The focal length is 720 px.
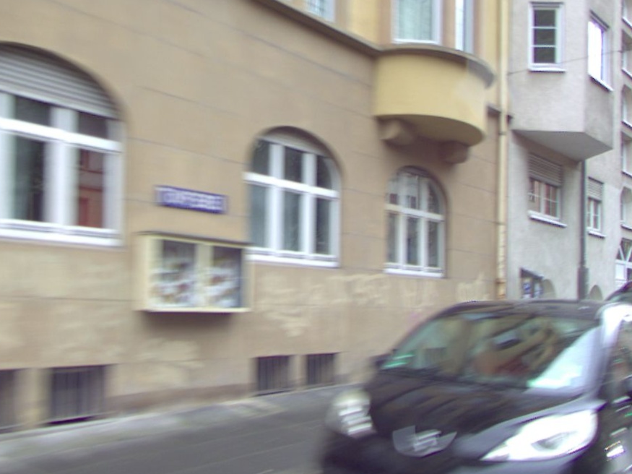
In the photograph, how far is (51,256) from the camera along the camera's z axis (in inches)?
250

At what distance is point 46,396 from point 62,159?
221 cm

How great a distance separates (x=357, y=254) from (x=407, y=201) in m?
2.44

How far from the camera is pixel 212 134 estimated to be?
26.8ft

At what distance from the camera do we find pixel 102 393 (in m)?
6.94

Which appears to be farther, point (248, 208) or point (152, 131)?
point (248, 208)

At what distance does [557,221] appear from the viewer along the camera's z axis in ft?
54.9

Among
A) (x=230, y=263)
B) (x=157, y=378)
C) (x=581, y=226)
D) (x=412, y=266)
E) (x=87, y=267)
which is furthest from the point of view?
(x=581, y=226)

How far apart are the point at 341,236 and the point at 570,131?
7.34 m

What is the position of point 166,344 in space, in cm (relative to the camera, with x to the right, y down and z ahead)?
(-159, 109, 742)

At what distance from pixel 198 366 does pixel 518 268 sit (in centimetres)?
886

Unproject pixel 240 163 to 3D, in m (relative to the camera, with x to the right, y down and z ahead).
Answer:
(-0.91, -0.84, 8.58)

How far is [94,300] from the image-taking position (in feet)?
22.0

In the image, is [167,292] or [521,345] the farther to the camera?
[167,292]

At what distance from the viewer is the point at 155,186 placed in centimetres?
744

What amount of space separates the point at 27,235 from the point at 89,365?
59.2 inches

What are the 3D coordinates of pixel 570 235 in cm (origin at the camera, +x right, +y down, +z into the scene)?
(560, 2, 1742)

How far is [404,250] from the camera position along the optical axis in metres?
11.8

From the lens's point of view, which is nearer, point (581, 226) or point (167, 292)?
point (167, 292)

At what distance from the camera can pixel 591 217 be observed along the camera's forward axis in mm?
18644

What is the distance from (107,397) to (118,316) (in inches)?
31.1

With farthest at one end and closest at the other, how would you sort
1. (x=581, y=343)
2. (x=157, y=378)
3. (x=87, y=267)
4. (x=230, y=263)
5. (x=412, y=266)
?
1. (x=412, y=266)
2. (x=230, y=263)
3. (x=157, y=378)
4. (x=87, y=267)
5. (x=581, y=343)

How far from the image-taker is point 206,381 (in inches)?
310
